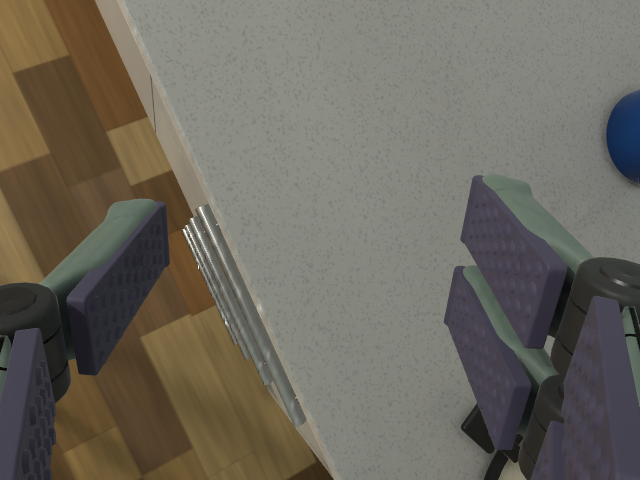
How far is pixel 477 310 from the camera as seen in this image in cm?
12.6

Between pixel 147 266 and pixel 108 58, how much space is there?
1.198 metres

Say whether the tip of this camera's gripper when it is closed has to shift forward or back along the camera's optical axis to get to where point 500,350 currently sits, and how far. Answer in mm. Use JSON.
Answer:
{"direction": "back", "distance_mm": 19}

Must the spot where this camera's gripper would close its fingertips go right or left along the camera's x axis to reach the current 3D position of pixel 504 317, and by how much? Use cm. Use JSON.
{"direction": "right", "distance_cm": 4.4}

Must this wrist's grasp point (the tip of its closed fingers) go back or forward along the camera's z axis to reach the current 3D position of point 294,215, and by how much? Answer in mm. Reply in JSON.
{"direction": "forward", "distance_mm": 215}

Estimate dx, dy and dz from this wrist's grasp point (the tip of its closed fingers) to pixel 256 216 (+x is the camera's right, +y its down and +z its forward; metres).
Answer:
(-0.038, -0.022, 0.208)

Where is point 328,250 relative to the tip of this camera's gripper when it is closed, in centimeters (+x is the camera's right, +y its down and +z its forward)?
(0.8, 0.0, 22.1)

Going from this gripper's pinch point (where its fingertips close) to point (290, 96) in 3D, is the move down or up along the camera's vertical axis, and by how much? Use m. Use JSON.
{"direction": "up", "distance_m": 0.100}

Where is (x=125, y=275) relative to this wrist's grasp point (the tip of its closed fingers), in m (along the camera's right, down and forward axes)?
(-0.040, 0.001, -0.016)

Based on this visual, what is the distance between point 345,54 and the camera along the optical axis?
35.8 cm

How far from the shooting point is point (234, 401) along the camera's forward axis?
4.039 ft

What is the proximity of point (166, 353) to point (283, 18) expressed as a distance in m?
0.988

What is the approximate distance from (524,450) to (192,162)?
0.284 meters

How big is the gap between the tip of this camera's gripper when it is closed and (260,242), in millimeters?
212

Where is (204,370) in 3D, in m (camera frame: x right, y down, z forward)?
(-0.264, 0.298, 1.214)

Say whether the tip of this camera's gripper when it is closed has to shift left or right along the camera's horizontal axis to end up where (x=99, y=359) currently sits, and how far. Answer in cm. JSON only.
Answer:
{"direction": "left", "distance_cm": 4.1}

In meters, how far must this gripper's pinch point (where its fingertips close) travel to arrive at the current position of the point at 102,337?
0.050

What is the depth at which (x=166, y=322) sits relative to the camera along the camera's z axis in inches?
46.97

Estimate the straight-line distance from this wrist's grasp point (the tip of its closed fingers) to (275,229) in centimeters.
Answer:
21.4

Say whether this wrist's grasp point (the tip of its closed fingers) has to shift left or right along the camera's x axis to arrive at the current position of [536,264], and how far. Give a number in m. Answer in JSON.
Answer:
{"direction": "right", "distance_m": 0.040}
